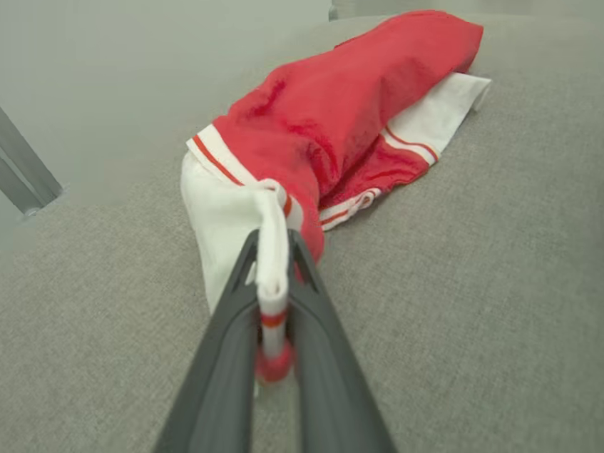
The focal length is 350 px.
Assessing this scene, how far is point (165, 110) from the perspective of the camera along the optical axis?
0.714 meters

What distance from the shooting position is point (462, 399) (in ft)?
0.528

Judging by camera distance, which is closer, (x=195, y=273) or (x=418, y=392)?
(x=418, y=392)

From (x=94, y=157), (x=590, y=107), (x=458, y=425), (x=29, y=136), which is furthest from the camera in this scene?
(x=94, y=157)

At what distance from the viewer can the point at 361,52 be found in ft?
0.959

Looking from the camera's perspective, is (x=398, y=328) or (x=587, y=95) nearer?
(x=398, y=328)

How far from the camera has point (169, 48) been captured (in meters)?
0.680

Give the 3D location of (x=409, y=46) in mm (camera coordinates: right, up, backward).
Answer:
(86, 145, -287)

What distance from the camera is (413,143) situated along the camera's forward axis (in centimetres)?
27.2

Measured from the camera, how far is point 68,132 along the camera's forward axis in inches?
22.28

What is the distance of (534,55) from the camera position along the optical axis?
1.227 ft

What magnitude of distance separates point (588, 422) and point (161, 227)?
0.855 ft

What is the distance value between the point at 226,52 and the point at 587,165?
2.503 feet

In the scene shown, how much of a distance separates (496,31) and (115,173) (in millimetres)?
468

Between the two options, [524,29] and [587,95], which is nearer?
[587,95]

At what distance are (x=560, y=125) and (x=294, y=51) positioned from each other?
34.7 cm

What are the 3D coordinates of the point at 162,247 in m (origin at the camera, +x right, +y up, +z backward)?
(-0.098, -0.015, -0.237)

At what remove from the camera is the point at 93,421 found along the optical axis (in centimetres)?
16.0

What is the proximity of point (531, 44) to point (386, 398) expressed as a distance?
0.415 metres

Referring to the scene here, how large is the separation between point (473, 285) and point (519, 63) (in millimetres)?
286

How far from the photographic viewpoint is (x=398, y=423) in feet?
0.507

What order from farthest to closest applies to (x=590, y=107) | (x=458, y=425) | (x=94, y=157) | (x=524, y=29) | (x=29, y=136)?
(x=94, y=157) → (x=29, y=136) → (x=524, y=29) → (x=590, y=107) → (x=458, y=425)

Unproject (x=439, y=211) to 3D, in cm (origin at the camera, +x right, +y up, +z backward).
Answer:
(8.7, 1.0, -23.4)
